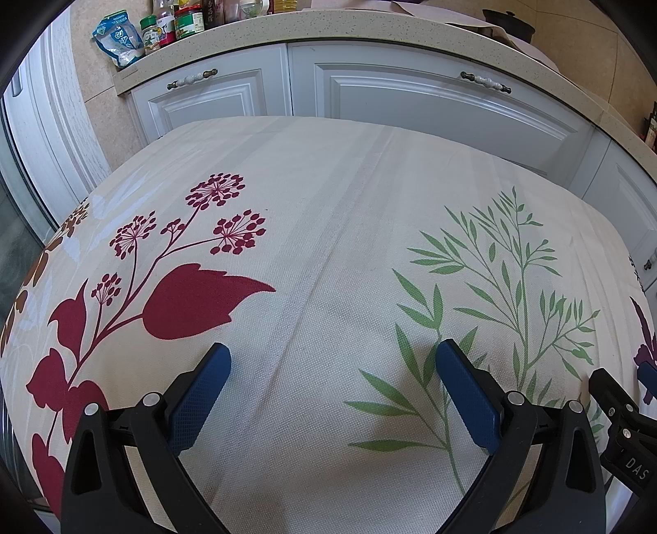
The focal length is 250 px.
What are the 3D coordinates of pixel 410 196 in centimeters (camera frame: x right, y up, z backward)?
(5.9, 5.9, -17.9)

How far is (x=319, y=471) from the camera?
0.257ft

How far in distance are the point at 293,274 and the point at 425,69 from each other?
47.7cm

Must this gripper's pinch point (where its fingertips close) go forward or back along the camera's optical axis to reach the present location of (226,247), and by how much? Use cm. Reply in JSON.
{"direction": "forward", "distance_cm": 2.0}

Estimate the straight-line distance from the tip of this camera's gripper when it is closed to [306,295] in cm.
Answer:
2.8

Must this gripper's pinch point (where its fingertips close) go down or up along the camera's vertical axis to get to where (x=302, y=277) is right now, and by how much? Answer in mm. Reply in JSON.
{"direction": "up", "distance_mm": 33}

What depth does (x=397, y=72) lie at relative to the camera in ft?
1.148

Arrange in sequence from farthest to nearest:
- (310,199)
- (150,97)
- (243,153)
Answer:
(150,97) → (243,153) → (310,199)

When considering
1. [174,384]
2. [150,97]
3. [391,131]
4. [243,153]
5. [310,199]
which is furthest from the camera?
[150,97]

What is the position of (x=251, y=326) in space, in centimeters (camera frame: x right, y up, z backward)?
(-4.0, -2.5, -11.8)

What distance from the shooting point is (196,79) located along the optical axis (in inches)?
12.61

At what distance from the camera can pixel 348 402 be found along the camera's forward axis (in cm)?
9.7

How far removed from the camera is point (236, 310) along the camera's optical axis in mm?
124

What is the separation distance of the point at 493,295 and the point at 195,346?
0.548ft

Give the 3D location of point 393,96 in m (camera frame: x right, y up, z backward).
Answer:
(0.119, 0.350, -0.393)

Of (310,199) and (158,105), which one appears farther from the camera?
(158,105)

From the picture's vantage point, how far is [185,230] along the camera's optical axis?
0.532 ft

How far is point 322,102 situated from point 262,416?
0.521 meters

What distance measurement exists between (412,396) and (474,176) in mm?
213

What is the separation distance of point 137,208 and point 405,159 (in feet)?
0.875

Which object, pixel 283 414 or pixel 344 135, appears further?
pixel 344 135

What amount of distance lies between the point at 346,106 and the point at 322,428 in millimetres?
522

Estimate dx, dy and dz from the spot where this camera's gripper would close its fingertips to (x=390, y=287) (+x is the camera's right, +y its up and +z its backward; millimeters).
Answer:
(31, 28, 0)

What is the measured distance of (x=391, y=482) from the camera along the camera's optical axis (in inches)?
2.94

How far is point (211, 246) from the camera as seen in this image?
0.151m

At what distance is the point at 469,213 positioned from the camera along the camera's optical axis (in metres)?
0.169

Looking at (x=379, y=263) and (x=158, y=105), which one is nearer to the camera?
(x=379, y=263)
